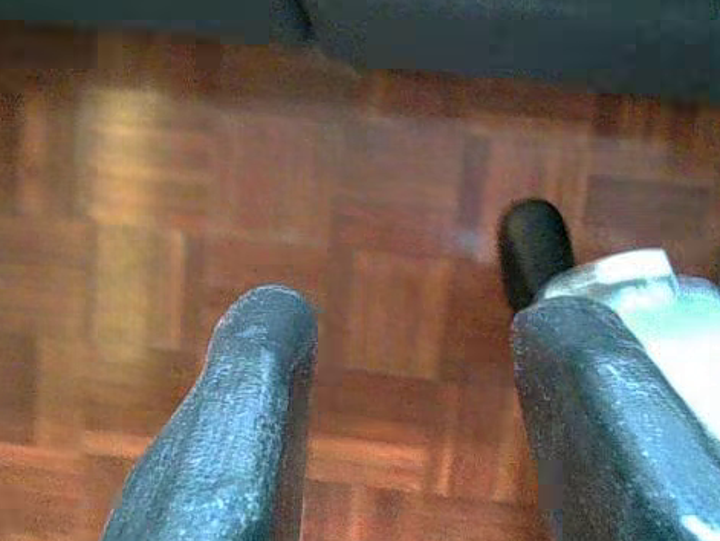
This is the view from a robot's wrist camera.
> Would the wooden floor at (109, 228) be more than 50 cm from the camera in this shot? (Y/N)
Y
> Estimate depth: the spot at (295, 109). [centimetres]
That's 63.9 cm.
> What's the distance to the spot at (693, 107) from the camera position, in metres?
Estimated at 0.612 m.
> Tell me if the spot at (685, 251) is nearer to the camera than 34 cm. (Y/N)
N
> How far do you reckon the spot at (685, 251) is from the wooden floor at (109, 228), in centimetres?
They're about 60.3 cm apart.
